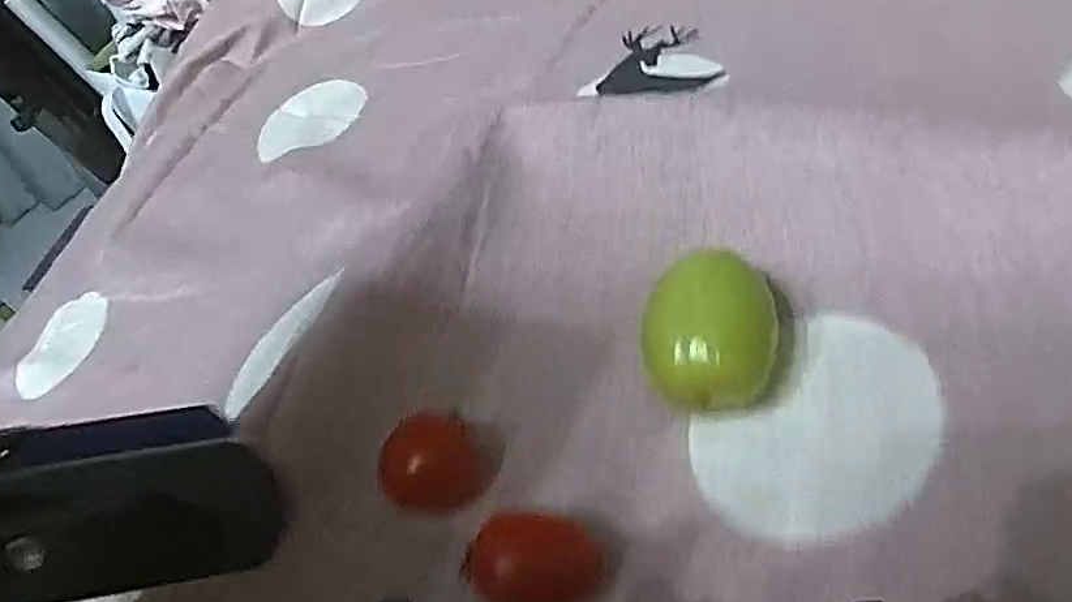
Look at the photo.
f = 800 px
width of the small green fruit seen at <712, 323> more than 7 cm? Return JSON.
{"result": false}
Right or left: which way would the small green fruit seen at <712, 323> need to move to be horizontally centred in the frame? Return JSON.
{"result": "left"}
